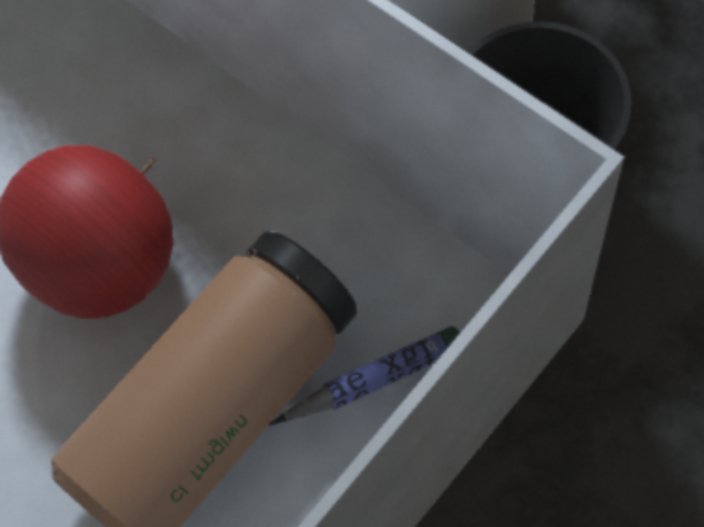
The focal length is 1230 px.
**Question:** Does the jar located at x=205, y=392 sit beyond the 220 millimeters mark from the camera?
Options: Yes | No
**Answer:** Yes

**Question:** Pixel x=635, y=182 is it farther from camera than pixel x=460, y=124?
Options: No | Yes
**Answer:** Yes

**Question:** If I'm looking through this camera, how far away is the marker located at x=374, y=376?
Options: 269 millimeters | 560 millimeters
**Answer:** 560 millimeters

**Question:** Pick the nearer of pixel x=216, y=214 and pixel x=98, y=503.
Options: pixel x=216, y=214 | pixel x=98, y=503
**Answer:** pixel x=98, y=503

